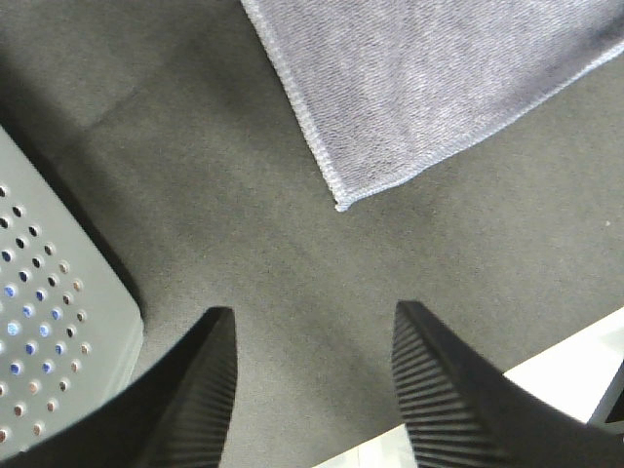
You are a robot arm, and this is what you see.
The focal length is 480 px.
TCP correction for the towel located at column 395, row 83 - right by 4.0 centimeters; up by 5.0 centimeters
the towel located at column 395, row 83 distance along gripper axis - 11.9 centimeters
